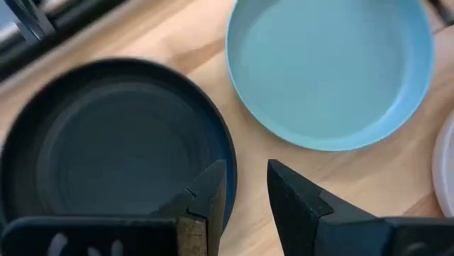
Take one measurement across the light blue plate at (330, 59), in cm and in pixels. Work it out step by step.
Physical size ~ 17.6 cm
Edges: (230, 75), (430, 75)
Size in the image = 430 - 230 = 200 px
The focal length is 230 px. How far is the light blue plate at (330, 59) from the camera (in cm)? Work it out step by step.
Depth = focal length * physical size / size in the image = 230 * 17.6 / 200 = 20.2 cm
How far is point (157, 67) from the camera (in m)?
0.199
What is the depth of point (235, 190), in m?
0.194
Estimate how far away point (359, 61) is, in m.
0.219
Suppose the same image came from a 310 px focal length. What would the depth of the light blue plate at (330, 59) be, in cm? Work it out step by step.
Depth = focal length * physical size / size in the image = 310 * 17.6 / 200 = 27.3 cm
